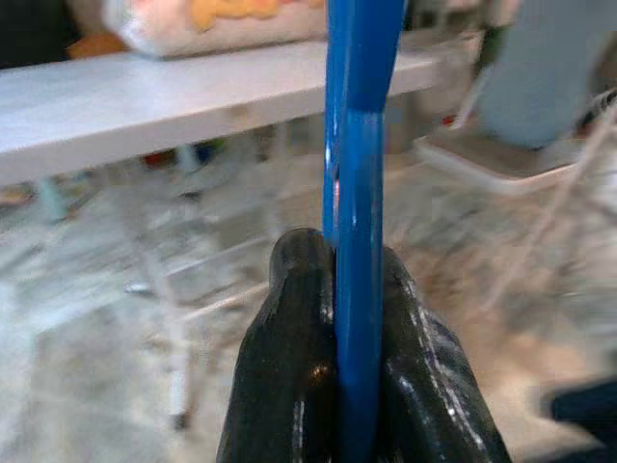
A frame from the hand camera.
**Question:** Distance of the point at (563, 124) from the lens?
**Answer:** Approximately 96.7 centimetres

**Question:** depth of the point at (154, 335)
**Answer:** Approximately 109.2 centimetres

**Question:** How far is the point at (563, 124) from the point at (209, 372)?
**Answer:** Approximately 107.1 centimetres

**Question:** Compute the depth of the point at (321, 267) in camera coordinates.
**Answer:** Approximately 7.3 centimetres

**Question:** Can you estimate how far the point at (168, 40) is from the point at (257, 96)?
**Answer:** Approximately 42.1 centimetres

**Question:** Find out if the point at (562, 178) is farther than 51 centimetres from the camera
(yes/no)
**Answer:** Yes

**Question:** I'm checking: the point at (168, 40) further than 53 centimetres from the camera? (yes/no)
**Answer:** Yes

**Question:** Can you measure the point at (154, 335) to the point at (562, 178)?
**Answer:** Approximately 113.6 centimetres

